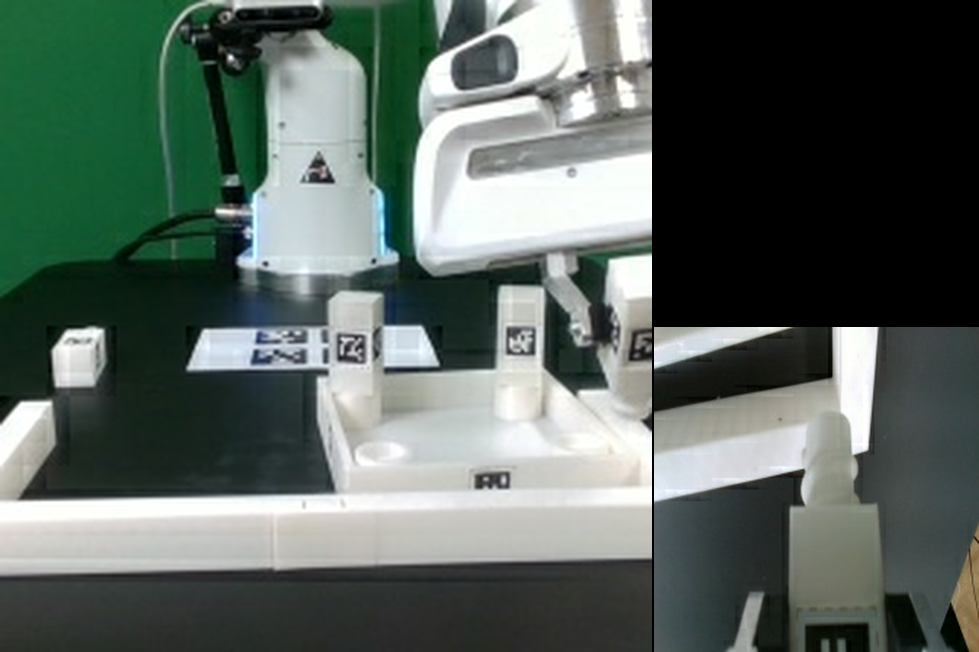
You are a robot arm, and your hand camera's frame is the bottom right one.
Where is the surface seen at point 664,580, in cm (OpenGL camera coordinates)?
(-15.0, -5.1, -22.3)

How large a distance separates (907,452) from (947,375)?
4.6 centimetres

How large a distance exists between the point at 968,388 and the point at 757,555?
0.20m

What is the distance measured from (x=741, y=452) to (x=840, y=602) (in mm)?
101

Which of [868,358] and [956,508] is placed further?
[956,508]

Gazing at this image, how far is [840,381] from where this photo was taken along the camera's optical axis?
14.2 centimetres

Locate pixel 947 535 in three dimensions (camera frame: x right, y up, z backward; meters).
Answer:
(0.144, -0.030, -0.258)

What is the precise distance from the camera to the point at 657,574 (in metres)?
0.22

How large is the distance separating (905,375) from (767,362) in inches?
4.05

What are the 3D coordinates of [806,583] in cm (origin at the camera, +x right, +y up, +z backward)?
(-0.4, -1.8, -7.4)

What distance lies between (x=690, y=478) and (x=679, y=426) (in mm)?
21

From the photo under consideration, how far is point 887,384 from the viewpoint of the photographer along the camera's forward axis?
0.18m

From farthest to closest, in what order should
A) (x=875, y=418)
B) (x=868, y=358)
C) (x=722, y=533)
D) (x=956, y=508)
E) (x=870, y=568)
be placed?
(x=956, y=508) → (x=722, y=533) → (x=875, y=418) → (x=868, y=358) → (x=870, y=568)

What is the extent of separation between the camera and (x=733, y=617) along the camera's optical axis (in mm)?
260

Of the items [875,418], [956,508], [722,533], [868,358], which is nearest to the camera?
[868,358]

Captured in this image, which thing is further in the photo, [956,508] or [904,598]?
[956,508]

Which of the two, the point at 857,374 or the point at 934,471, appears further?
the point at 934,471

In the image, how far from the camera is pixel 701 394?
159 millimetres

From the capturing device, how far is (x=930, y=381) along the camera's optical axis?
0.18 meters

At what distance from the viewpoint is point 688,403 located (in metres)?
0.16

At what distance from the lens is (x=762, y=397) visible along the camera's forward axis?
162 mm

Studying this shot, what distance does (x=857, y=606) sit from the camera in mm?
73

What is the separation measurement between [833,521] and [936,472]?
0.585 ft
